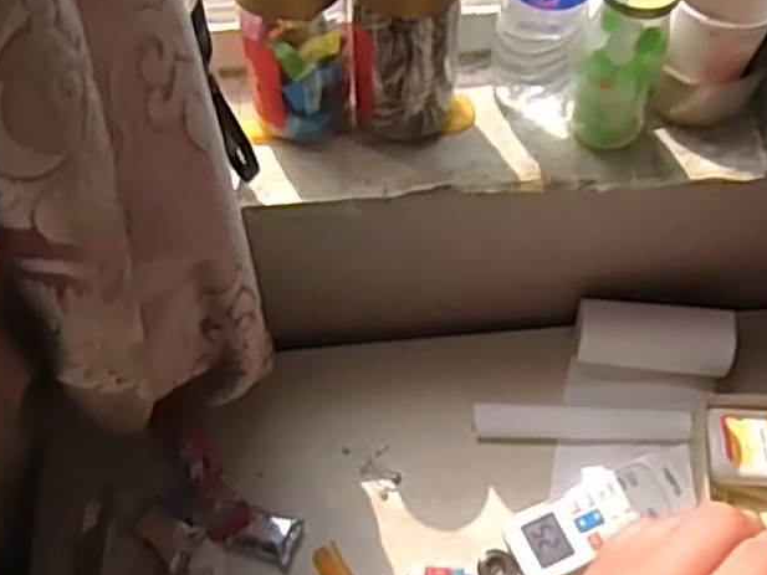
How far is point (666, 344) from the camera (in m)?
0.767
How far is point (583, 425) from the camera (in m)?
0.774
